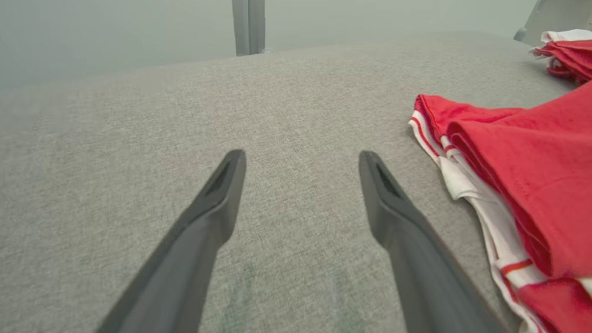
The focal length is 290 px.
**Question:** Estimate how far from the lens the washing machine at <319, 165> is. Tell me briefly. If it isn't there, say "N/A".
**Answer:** N/A

